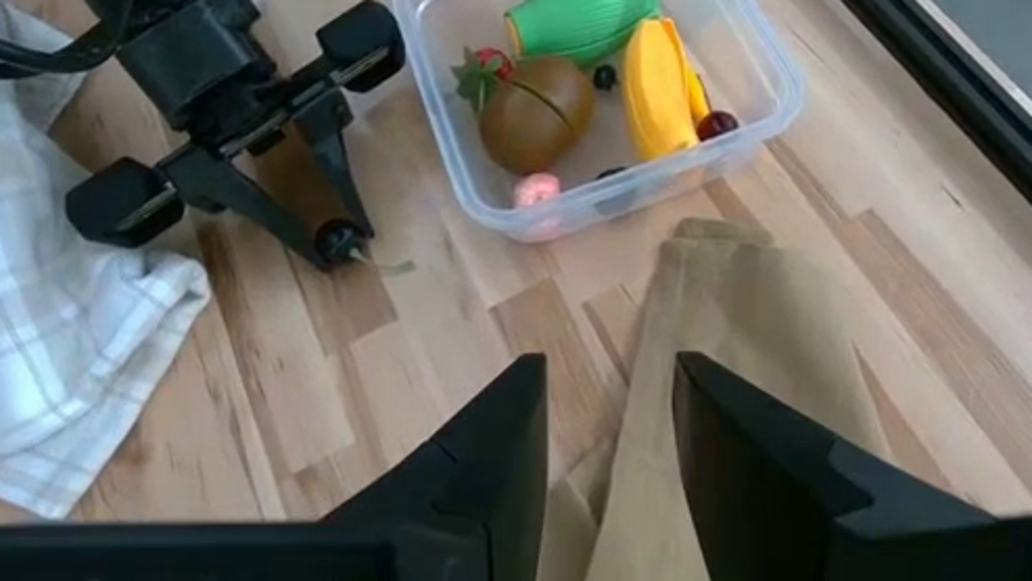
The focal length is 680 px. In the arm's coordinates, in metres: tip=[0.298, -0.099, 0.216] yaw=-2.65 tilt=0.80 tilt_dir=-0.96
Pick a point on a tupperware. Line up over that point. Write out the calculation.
Tupperware: at (592, 65)
Going straight down, the gripper lands at: (632, 508)
Error right in the picture ≈ -0.013 m
Error up in the picture ≈ 0.240 m
Picture right, in the arm's axes = (cos(yaw), sin(yaw)) = (cos(-2.65), sin(-2.65)) = (-0.882, -0.472)
Picture up, in the arm's axes = (-sin(yaw), cos(yaw)) = (0.472, -0.882)
Move = error right × picture right + error up × picture up = -0.013 × (-0.882, -0.472) + 0.240 × (0.472, -0.882) = (0.125, -0.206) m
New position = tip + move = (0.298, -0.099) + (0.125, -0.206) = (0.423, -0.305) m
Distance to move = √(0.125² + (-0.206)²) = 0.241 m
Lined up before the move (within 0.02 m)? 0.241 ≥ 0.02, so no
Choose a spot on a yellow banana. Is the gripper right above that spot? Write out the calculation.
Yellow banana: at (663, 86)
Going straight down, the gripper lands at: (632, 508)
Error right in the picture ≈ 0.025 m
Error up in the picture ≈ 0.205 m
Picture right, in the arm's axes = (cos(yaw), sin(yaw)) = (cos(-2.65), sin(-2.65)) = (-0.882, -0.472)
Picture up, in the arm's axes = (-sin(yaw), cos(yaw)) = (0.472, -0.882)
Move = error right × picture right + error up × picture up = 0.025 × (-0.882, -0.472) + 0.205 × (0.472, -0.882) = (0.075, -0.193) m
New position = tip + move = (0.298, -0.099) + (0.075, -0.193) = (0.373, -0.292) m
Distance to move = √(0.075² + (-0.193)²) = 0.207 m
Lined up (within 0.02 m)? 0.207 ≥ 0.02, so no
